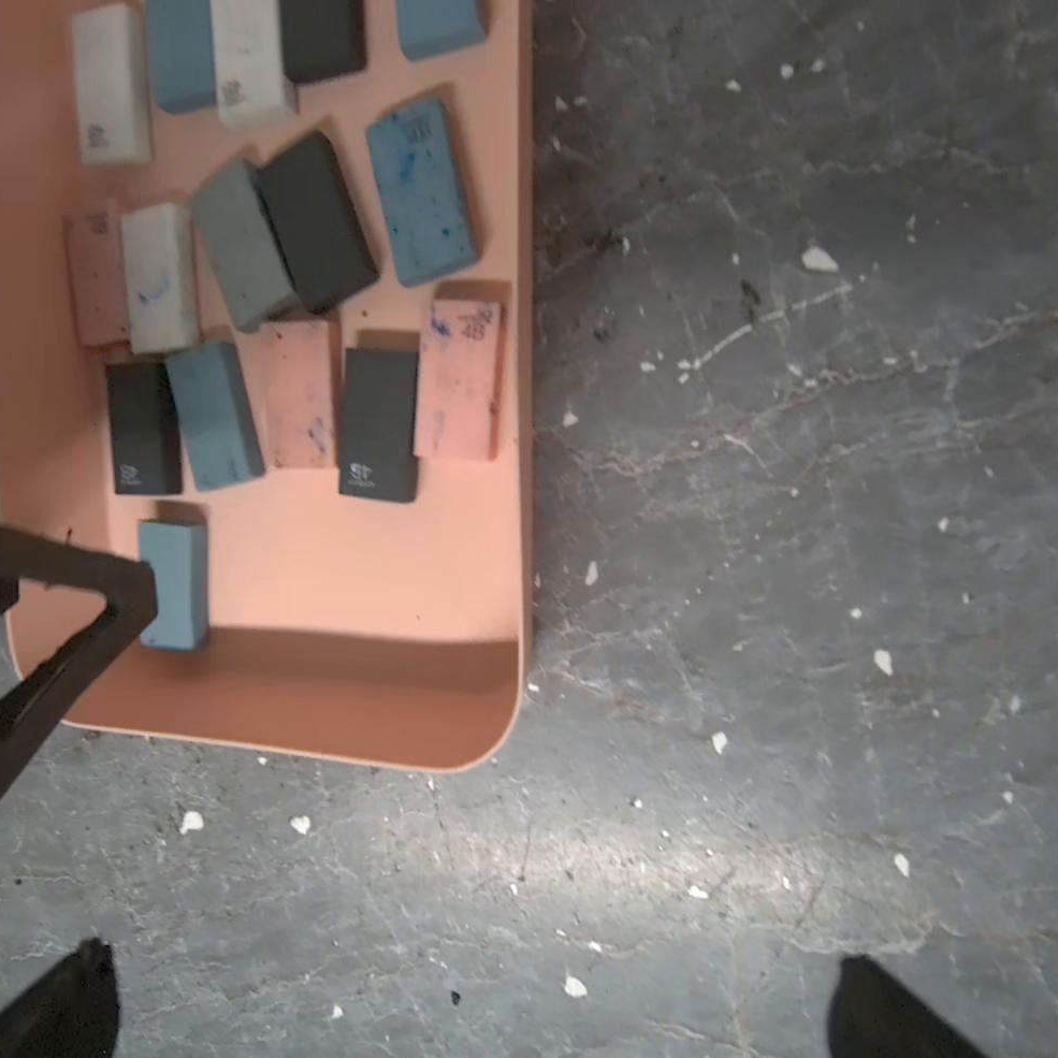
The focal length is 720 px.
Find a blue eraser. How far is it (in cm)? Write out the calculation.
Pixel: (407, 139)
Endpoints: (381, 199), (461, 181)
Apparent size = √((461 - 381)² + (199 - 181)²) = 82 px
Actual size ≈ 2.5 cm
Depth = focal length · actual size / apparent size = 720 · 2.5 / 82 = 22.0 cm
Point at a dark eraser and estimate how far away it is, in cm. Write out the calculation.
Pixel: (307, 197)
Endpoints: (276, 237), (354, 210)
Apparent size = √((354 - 276)² + (237 - 210)²) = 83 px
Actual size ≈ 2.7 cm
Depth = focal length · actual size / apparent size = 720 · 2.7 / 83 = 23.4 cm
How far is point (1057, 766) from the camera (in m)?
0.20
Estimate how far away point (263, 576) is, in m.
0.27
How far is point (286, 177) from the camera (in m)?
0.23
